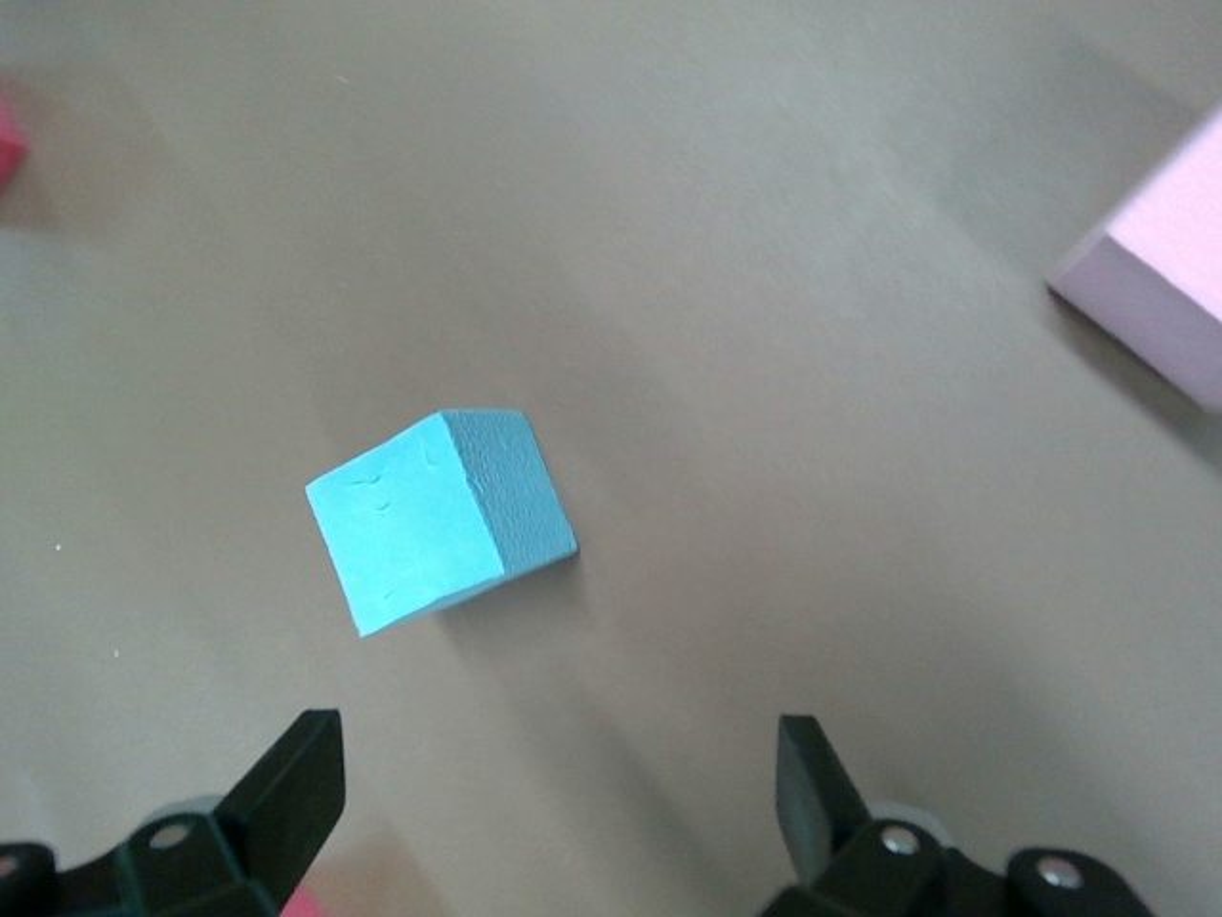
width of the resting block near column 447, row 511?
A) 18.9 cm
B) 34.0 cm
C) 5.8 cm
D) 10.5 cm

C

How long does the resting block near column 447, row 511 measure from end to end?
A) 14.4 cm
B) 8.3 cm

B

